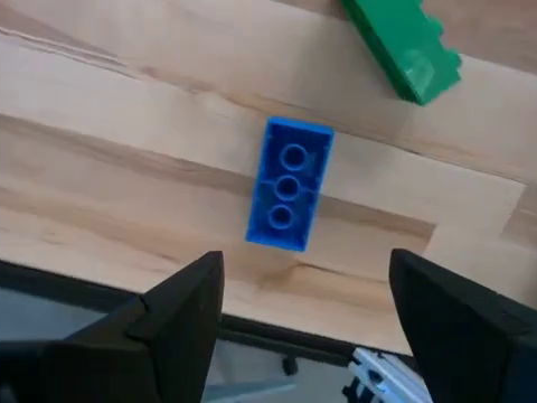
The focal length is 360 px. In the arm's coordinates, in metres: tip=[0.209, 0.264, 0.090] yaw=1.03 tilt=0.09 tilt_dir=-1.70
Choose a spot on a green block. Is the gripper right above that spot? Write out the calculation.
Green block: at (399, 33)
Spot straight below the gripper: (310, 178)
Offset right in the image ≈ 0.035 m
Offset up in the image ≈ 0.066 m
Image right, in the arm's axes = (cos(yaw), sin(yaw)) = (cos(1.03), sin(1.03)) = (0.515, 0.857)
Image up, in the arm's axes = (-sin(yaw), cos(yaw)) = (-0.857, 0.515)
Move = offset right × image right + offset up × image up = 0.035 × (0.515, 0.857) + 0.066 × (-0.857, 0.515) = (-0.039, 0.064) m
Target = tip + move = (0.209, 0.264) + (-0.039, 0.064) = (0.170, 0.328) m
Distance to move = √((-0.039)² + 0.064²) = 0.075 m
Lined up (within 0.02 m)? 0.075 ≥ 0.02, so no
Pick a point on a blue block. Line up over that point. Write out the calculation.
Blue block: at (298, 140)
Spot straight below the gripper: (310, 178)
Offset right in the image ≈ -0.007 m
Offset up in the image ≈ 0.019 m
Image right, in the arm's axes = (cos(yaw), sin(yaw)) = (cos(1.03), sin(1.03)) = (0.515, 0.857)
Image up, in the arm's axes = (-sin(yaw), cos(yaw)) = (-0.857, 0.515)
Move = offset right × image right + offset up × image up = -0.007 × (0.515, 0.857) + 0.019 × (-0.857, 0.515) = (-0.020, 0.004) m
Target = tip + move = (0.209, 0.264) + (-0.020, 0.004) = (0.189, 0.268) m
Distance to move = √((-0.020)² + 0.004²) = 0.02040 m
Lined up to begin with (within 0.02 m)? 0.02040 ≥ 0.02, so no
